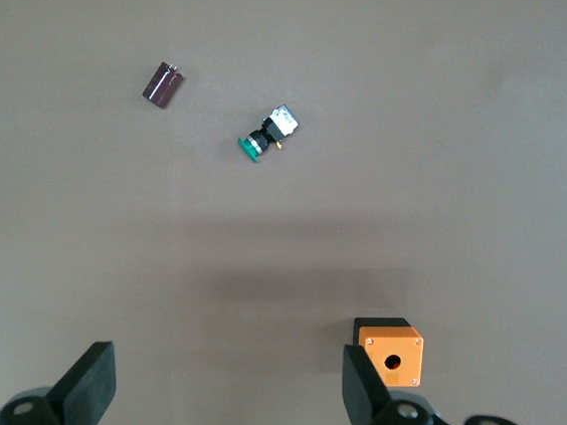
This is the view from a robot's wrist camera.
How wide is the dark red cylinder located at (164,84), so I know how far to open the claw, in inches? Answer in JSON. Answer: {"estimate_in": 1.3}
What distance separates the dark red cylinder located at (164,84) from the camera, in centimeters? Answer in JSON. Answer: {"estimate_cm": 49.8}
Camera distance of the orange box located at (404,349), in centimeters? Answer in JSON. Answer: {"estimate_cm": 51.2}
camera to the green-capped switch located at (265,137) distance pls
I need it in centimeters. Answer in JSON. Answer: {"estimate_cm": 51.0}
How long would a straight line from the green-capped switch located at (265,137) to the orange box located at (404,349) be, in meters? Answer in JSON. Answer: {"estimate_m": 0.334}
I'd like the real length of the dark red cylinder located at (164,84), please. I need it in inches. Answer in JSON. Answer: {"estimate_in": 2.1}
